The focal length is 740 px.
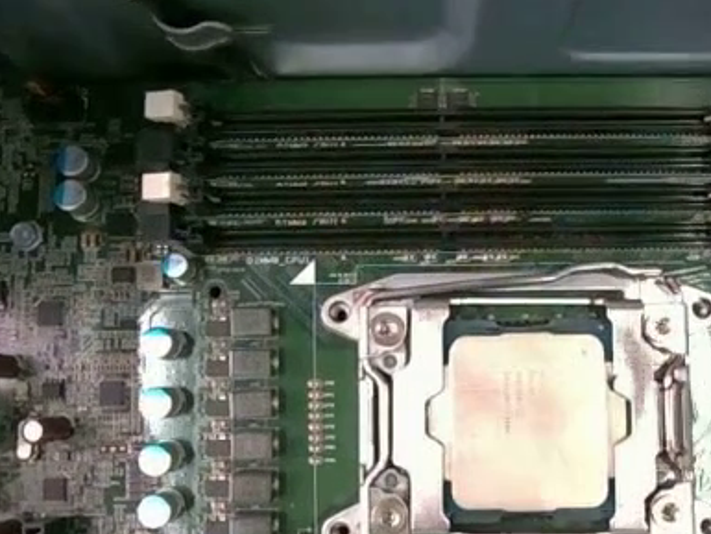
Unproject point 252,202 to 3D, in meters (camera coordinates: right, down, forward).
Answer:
(-0.026, -0.016, 0.193)

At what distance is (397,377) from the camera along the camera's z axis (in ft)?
0.596

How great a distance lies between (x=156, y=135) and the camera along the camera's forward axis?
0.185 meters

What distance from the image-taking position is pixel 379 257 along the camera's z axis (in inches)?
7.54

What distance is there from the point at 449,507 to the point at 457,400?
0.087 ft

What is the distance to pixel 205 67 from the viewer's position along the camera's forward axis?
199 millimetres

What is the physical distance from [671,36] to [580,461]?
106 millimetres

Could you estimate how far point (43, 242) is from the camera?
0.199 metres

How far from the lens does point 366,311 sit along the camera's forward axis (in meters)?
0.184

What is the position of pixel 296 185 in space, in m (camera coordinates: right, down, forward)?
(-0.015, -0.021, 0.194)

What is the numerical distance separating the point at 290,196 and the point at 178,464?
0.241 feet

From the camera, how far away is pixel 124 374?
0.629 feet

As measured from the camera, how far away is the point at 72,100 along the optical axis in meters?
0.205

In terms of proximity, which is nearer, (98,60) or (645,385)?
(645,385)

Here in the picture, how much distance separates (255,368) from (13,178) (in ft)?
0.274

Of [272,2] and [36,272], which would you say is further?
[36,272]

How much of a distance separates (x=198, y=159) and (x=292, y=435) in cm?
7.2

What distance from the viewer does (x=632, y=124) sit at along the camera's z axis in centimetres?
18.8

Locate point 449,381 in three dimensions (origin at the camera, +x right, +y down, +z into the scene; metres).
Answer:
(0.023, 0.028, 0.178)
